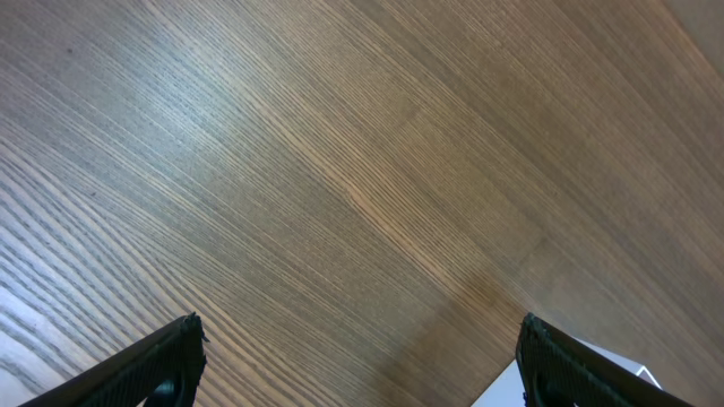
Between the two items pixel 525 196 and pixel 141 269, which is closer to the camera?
pixel 141 269

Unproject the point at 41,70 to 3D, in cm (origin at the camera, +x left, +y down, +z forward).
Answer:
(21.5, -8.9, 24.3)

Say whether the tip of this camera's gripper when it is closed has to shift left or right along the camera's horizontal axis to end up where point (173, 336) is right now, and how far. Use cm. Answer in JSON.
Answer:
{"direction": "left", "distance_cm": 4.1}

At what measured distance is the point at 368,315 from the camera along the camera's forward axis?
11.50 inches

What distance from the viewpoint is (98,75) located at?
251 millimetres

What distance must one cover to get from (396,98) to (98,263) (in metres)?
0.25

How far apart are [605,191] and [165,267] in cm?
39.3

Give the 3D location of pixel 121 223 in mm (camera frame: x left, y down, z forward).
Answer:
(167, 13, 251)

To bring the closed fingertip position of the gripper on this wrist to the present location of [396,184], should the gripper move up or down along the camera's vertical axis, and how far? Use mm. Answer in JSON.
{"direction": "up", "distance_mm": 50}

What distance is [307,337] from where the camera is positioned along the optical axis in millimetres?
280

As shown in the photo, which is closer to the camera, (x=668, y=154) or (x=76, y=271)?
(x=76, y=271)

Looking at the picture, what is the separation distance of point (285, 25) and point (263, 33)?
19mm

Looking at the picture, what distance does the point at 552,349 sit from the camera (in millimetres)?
78

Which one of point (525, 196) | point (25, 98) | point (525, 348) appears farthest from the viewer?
point (525, 196)

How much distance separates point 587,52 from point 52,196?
46.6 centimetres

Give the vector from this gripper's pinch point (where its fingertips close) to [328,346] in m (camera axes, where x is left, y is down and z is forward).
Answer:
(0.026, 0.076, 0.188)

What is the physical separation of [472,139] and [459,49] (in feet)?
0.27

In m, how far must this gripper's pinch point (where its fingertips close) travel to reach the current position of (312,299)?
0.19

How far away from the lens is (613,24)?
36.7cm

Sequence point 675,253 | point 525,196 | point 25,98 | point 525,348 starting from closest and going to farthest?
point 525,348, point 25,98, point 525,196, point 675,253

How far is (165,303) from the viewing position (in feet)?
0.84

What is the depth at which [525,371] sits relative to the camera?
9.1 centimetres

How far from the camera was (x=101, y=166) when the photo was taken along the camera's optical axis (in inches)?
9.82

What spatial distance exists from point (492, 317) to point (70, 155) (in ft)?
1.13

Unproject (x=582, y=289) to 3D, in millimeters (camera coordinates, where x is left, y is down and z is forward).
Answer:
(-207, 81, 345)

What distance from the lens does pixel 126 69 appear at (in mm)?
256
